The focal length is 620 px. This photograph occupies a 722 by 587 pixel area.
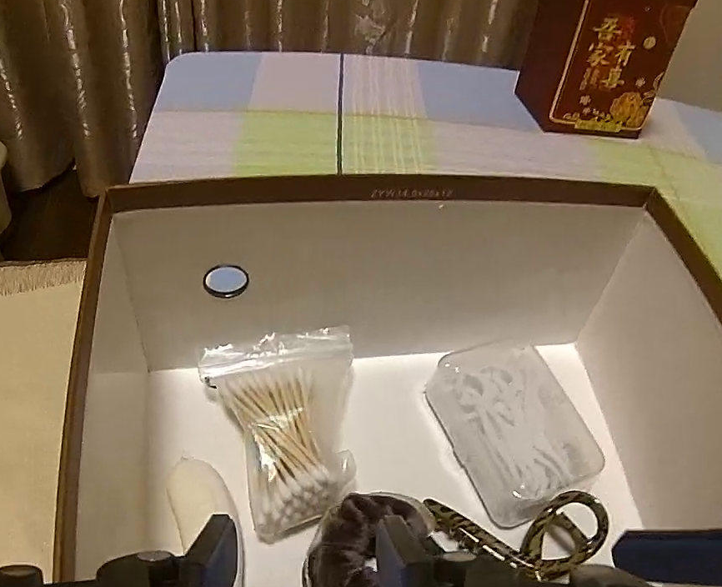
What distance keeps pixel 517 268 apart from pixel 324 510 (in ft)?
0.470

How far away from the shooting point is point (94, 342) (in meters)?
0.183

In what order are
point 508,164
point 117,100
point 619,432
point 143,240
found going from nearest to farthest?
point 143,240
point 619,432
point 508,164
point 117,100

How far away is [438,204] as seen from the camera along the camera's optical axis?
0.841ft

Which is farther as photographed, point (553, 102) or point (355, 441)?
point (553, 102)

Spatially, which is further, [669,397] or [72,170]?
[72,170]

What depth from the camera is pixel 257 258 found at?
0.850 ft

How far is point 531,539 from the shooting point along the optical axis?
0.787 feet

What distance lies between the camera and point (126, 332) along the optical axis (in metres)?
0.243

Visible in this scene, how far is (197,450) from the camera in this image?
273mm

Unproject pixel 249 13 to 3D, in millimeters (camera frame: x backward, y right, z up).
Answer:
(-1333, -244, 659)

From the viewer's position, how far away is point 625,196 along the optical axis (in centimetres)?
27.0

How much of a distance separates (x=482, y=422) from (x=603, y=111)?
13.91 inches

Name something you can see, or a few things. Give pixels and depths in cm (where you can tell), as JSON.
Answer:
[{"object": "box", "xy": [381, 192], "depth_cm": 24.8}, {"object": "scrunchie", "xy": [352, 574], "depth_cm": 21.3}, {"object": "container", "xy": [614, 282], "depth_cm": 30.5}, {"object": "clear hard plastic case", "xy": [514, 432]}]

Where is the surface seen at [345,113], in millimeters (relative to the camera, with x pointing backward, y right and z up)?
(-495, -11, 147)

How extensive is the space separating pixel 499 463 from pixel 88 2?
136.3cm

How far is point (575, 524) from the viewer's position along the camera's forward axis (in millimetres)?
268

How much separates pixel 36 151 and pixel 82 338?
1.521 m
